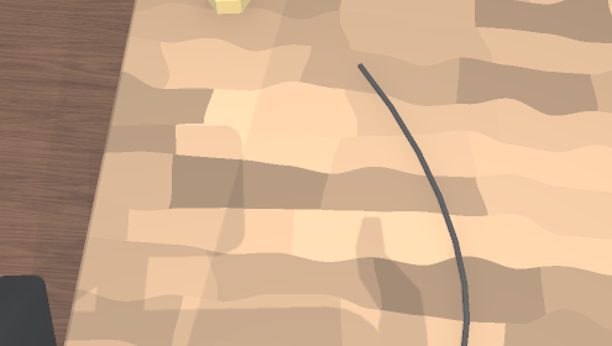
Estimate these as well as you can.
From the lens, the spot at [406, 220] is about 43 cm away.
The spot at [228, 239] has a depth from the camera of 42 cm.
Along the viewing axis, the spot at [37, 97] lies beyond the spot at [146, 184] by 72 cm.
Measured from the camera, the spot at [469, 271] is 41 cm away.
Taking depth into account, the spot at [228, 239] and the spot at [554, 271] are 18 cm apart.
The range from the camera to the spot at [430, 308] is 41 cm.
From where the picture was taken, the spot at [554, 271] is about 41 cm away.
